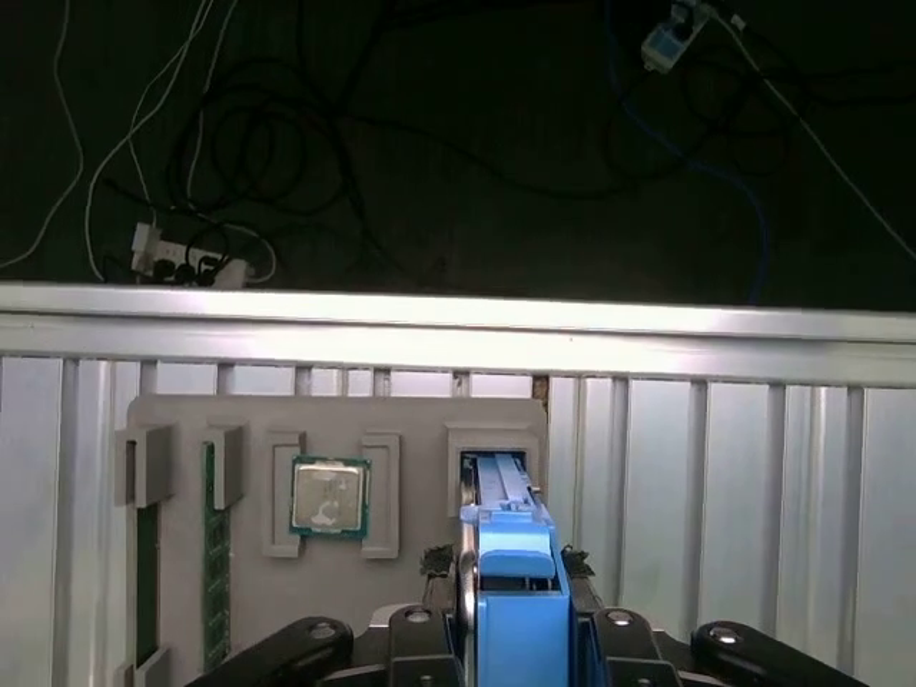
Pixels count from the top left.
A gripper closing on the processor chip needs an opening of about 0.035 meters.
Between the disk and the tray, the one that lies farther from the camera is the tray.
The processor chip lies at roughly 0.264 meters from the camera.
